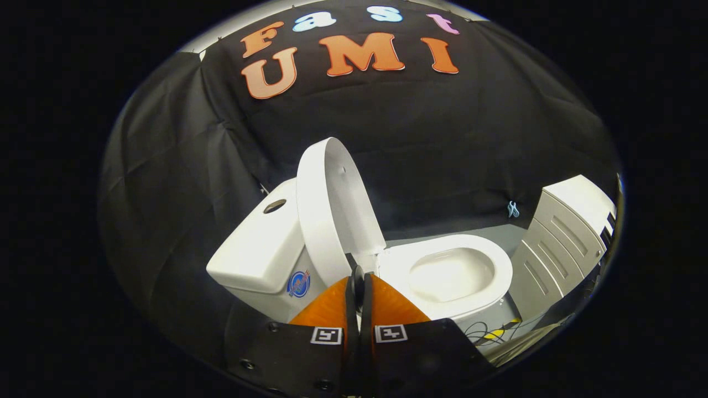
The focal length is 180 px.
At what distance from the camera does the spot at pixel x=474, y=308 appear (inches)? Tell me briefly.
The spot at pixel x=474, y=308 sits 12.2 in from the camera.
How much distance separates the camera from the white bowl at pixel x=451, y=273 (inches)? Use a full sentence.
The white bowl at pixel x=451, y=273 lies at roughly 22.4 in from the camera.
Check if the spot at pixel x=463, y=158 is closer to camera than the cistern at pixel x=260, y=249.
No.
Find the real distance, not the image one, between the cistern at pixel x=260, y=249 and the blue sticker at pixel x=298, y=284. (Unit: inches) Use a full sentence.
The distance of the cistern at pixel x=260, y=249 from the blue sticker at pixel x=298, y=284 is about 3.0 in.
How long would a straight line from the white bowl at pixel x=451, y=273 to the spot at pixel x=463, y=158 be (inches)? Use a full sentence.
The real-world distance between the white bowl at pixel x=451, y=273 and the spot at pixel x=463, y=158 is approximately 27.6 in.
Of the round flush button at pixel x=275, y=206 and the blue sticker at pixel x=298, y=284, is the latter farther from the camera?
No.
